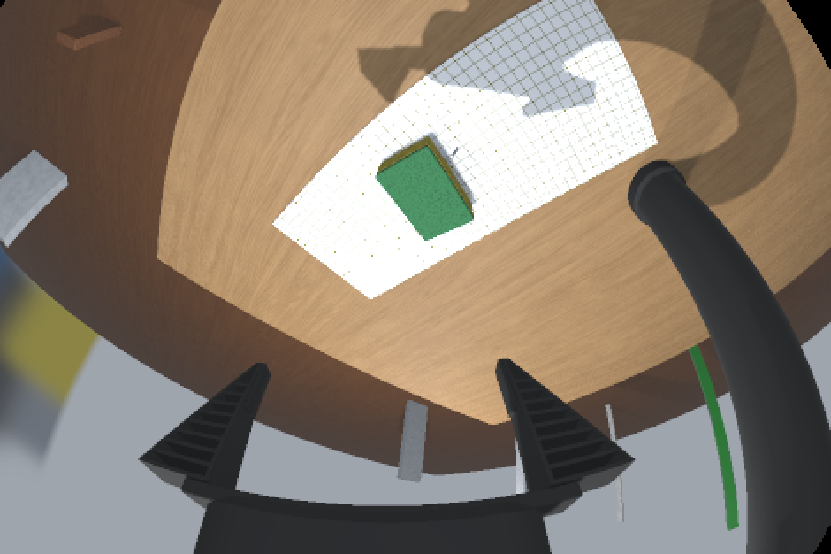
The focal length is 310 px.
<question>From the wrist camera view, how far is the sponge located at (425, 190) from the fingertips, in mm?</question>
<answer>235mm</answer>
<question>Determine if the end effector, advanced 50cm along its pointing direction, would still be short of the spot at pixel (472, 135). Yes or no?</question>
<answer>no</answer>
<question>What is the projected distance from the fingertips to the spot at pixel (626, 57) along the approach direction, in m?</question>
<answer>0.189m</answer>
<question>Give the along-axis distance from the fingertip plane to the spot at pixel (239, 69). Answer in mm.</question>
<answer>251mm</answer>
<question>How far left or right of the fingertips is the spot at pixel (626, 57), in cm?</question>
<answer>right 24.4cm</answer>
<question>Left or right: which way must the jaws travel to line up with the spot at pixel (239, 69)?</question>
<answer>left</answer>
